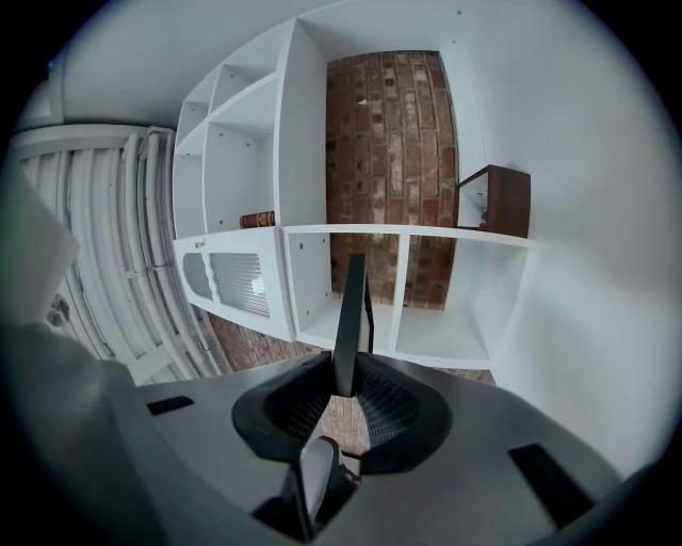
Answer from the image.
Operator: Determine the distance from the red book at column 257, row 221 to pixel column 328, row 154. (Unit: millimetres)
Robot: 372
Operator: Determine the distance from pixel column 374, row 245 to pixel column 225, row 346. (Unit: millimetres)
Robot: 1595
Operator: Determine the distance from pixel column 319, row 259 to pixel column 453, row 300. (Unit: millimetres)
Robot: 458
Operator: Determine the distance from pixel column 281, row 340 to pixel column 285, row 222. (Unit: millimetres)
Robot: 809
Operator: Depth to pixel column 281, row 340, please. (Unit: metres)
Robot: 0.901
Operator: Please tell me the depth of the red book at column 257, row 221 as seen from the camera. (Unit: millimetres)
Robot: 438
